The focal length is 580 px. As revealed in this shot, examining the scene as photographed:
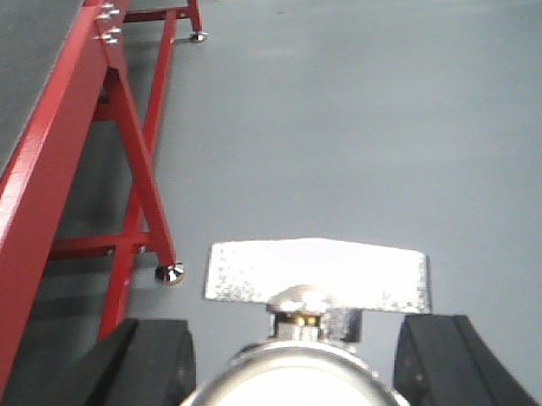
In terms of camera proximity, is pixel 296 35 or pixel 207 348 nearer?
pixel 207 348

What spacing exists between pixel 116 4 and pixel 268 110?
0.98 meters

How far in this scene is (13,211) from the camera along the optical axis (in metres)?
0.65

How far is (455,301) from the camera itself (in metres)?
1.45

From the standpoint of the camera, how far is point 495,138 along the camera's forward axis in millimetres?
1876

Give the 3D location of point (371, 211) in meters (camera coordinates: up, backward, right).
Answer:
(-0.026, -1.674, 0.288)

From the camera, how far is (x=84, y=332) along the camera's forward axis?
143.7 centimetres

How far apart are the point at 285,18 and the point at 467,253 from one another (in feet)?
4.65

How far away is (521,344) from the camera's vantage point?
4.448 feet

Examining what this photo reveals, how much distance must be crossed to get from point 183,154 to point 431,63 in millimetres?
1016

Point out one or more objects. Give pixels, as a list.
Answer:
- silvery valve [317,277]

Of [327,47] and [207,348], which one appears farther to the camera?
[327,47]

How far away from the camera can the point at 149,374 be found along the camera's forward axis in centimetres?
10.4

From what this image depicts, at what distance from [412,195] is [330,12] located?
3.815 feet

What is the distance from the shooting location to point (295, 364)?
0.12 metres

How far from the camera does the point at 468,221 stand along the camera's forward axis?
1.63 meters

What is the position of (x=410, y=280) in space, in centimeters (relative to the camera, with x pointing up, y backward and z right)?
(-3.2, -24.0, 5.7)

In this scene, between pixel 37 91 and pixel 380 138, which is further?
pixel 380 138
